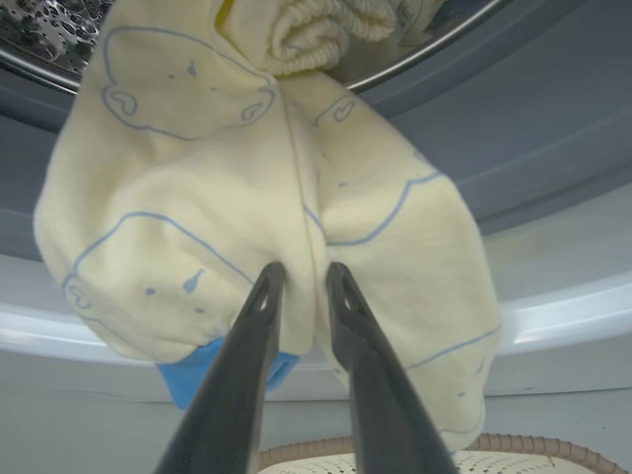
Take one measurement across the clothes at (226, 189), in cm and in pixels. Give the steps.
Real size ≈ 12.8 cm
Opposite edges: (50, 162), (477, 229)
Apparent size = sqrt((477 - 50)^2 + (229 - 162)^2) = 432 px
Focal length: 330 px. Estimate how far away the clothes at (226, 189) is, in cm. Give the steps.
Depth = focal length * real size / apparent size = 330 * 12.8 / 432 = 9.8 cm
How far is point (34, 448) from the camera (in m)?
0.41
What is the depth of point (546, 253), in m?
0.12
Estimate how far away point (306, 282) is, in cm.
9.7
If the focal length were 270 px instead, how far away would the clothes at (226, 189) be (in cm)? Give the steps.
Depth = focal length * real size / apparent size = 270 * 12.8 / 432 = 8.0 cm
